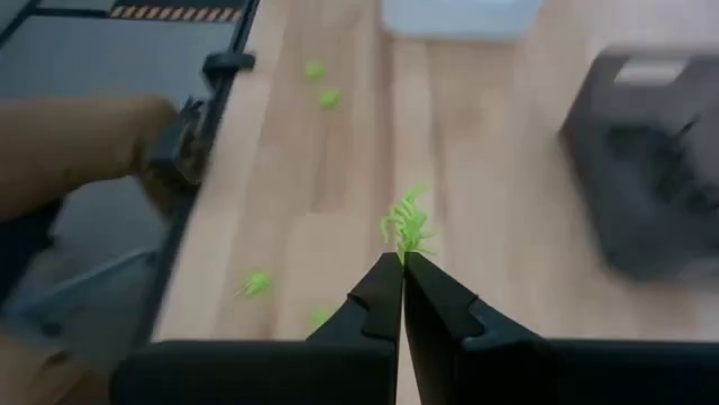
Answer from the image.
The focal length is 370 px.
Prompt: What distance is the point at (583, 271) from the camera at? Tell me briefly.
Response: Along the camera's viewing axis, the point at (583, 271) is 0.310 metres out.

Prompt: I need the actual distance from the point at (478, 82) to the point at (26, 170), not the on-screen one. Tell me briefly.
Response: The 3D distance between the point at (478, 82) and the point at (26, 170) comes to 0.472 metres.

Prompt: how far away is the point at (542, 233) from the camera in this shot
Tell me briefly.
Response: Looking through the camera, the point at (542, 233) is about 0.330 metres away.

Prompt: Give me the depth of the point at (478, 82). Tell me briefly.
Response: The point at (478, 82) is at a depth of 0.421 metres.

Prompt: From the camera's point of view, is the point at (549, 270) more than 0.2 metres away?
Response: Yes

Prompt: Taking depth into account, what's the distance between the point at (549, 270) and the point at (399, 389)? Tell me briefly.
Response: From the point at (549, 270) to the point at (399, 389) it is 0.162 metres.

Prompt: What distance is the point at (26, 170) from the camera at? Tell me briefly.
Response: The point at (26, 170) is at a depth of 0.344 metres.

